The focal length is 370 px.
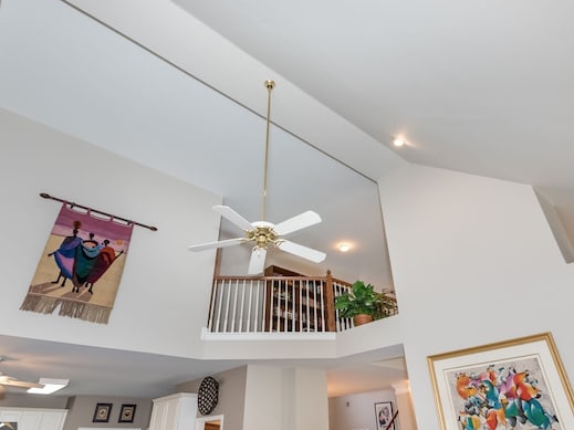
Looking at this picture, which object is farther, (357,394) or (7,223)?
(357,394)

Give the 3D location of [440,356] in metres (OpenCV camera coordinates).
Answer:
(1.57, 1.45, 3.69)

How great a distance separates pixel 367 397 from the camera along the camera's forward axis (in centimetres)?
843

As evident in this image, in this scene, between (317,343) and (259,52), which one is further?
(317,343)

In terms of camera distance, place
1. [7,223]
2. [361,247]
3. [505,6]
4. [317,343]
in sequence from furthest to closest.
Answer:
[361,247] → [317,343] → [7,223] → [505,6]

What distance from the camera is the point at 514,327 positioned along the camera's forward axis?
10.8ft

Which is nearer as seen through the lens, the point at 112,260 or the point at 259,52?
the point at 259,52

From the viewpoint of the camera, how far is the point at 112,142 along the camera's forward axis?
4887 mm

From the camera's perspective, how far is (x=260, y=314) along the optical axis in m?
6.24

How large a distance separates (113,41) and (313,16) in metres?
2.19

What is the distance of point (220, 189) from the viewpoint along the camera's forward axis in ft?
19.3

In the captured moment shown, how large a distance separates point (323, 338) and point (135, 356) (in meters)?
2.38

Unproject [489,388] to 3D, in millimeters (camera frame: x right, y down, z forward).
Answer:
(1824, 1562, 3241)

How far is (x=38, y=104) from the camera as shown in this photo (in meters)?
4.34

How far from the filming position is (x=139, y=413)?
7.38 m

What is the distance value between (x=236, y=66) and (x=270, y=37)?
0.76 m

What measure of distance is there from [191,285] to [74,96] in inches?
106

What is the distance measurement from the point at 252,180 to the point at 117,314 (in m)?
2.63

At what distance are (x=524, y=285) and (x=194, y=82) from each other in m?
4.01

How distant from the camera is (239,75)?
13.0ft

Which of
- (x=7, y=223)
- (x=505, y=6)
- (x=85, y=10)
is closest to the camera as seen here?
(x=505, y=6)

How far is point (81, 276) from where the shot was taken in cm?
421

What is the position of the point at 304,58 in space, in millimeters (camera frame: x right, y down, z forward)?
(165, -1439, 3316)
